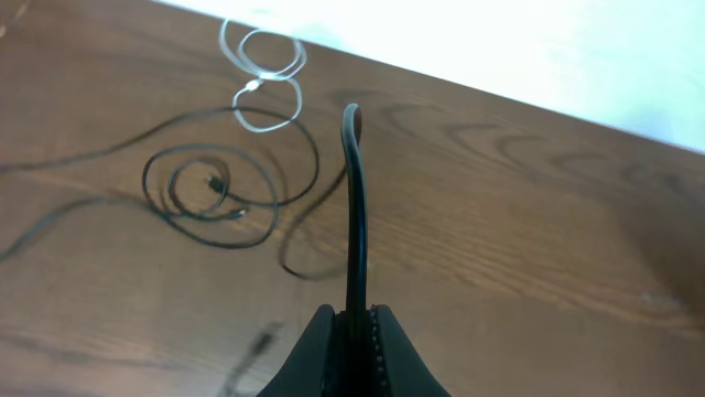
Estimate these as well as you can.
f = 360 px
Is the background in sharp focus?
No, the surface and cables look soft and somewhat blurry.
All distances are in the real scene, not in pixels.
For the log: distance between point (x=340, y=182) and point (x=567, y=97)?
0.425 metres
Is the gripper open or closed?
It appears closed.
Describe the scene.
A brown wood-grain surface is seen from above, with dark cables looped and trailing across its left side and a coiled white cable near the top. A bright white area fills the upper right. A black gripper part with a thin, curved tip rises from the bottom center.
Which is nearest the camera out of the point at (x=209, y=193) and point (x=666, y=256)?
the point at (x=209, y=193)
